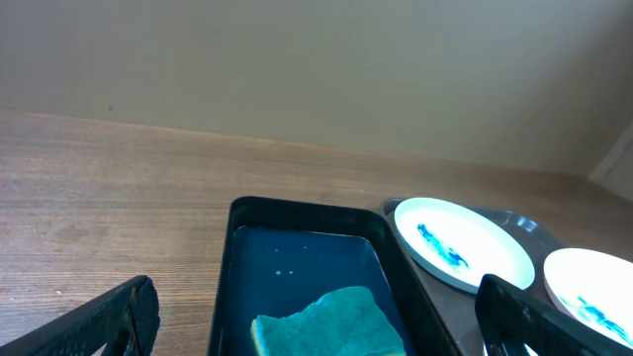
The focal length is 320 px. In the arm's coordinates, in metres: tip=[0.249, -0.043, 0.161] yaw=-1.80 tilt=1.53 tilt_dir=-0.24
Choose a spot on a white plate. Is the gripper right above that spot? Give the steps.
White plate: pixel (460, 246)
Going straight down, the gripper lands: below the picture
Gap right in the picture ≈ 0.243 m
Gap up in the picture ≈ 0.278 m
Picture right, in the arm's axes = (cos(yaw), sin(yaw)) = (cos(-1.80), sin(-1.80)) = (-0.227, -0.974)
Picture up, in the arm's axes = (-sin(yaw), cos(yaw)) = (0.974, -0.227)
Move = gap right × picture right + gap up × picture up = 0.243 × (-0.227, -0.974) + 0.278 × (0.974, -0.227) = (0.216, -0.300) m
Target = tip + move = (0.249, -0.043) + (0.216, -0.300) = (0.465, -0.343) m
Distance to move = √(0.216² + (-0.300)²) = 0.370 m
Lined up (within 0.02 m)? 0.370 ≥ 0.02, so no
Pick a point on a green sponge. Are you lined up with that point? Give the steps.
Green sponge: pixel (341, 327)
Going straight down, the gripper lands: below the picture
Gap right in the picture ≈ 0.054 m
Gap up in the picture ≈ 0.100 m
Picture right, in the arm's axes = (cos(yaw), sin(yaw)) = (cos(-1.80), sin(-1.80)) = (-0.227, -0.974)
Picture up, in the arm's axes = (-sin(yaw), cos(yaw)) = (0.974, -0.227)
Move = gap right × picture right + gap up × picture up = 0.054 × (-0.227, -0.974) + 0.100 × (0.974, -0.227) = (0.085, -0.075) m
Target = tip + move = (0.249, -0.043) + (0.085, -0.075) = (0.334, -0.118) m
Distance to move = √(0.085² + (-0.075)²) = 0.113 m
Lined up (within 0.02 m)? 0.113 ≥ 0.02, so no
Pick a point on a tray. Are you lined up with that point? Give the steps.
Tray: pixel (321, 241)
Going straight down, the gripper lands: below the picture
Gap right in the picture ≈ 0.046 m
Gap up in the picture ≈ 0.237 m
Picture right, in the arm's axes = (cos(yaw), sin(yaw)) = (cos(-1.80), sin(-1.80)) = (-0.227, -0.974)
Picture up, in the arm's axes = (-sin(yaw), cos(yaw)) = (0.974, -0.227)
Move = gap right × picture right + gap up × picture up = 0.046 × (-0.227, -0.974) + 0.237 × (0.974, -0.227) = (0.220, -0.099) m
Target = tip + move = (0.249, -0.043) + (0.220, -0.099) = (0.469, -0.142) m
Distance to move = √(0.220² + (-0.099)²) = 0.241 m
Lined up (within 0.02 m)? 0.241 ≥ 0.02, so no
